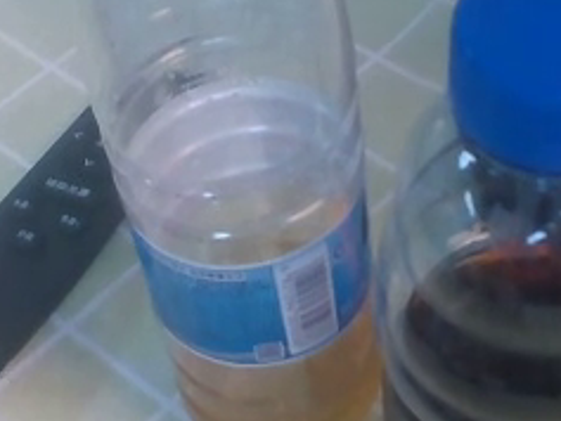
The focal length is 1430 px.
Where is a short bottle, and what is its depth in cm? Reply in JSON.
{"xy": [214, 20], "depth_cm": 30.0}
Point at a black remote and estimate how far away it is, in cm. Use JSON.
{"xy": [3, 282], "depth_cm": 48.1}
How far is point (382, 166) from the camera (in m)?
0.51
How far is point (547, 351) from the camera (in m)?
0.28
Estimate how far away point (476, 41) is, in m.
0.26
